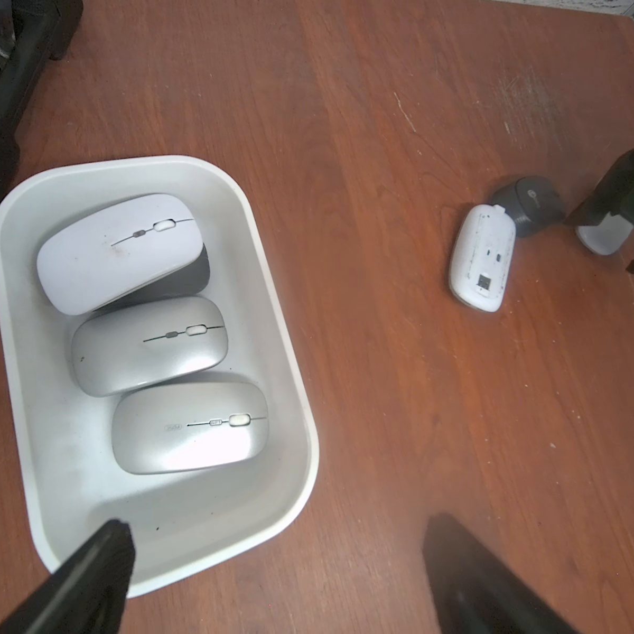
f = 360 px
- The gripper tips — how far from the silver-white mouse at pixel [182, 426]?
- approximately 16.7 centimetres
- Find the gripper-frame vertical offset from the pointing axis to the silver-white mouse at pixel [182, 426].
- 8.1 centimetres down
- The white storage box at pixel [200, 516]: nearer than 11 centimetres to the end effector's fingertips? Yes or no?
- no
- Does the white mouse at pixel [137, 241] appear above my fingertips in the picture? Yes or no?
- yes
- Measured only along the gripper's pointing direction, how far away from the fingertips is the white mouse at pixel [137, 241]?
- approximately 18.1 centimetres
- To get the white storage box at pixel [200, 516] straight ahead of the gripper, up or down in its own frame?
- down
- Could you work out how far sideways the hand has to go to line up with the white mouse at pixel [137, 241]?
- 10.0 centimetres to the left
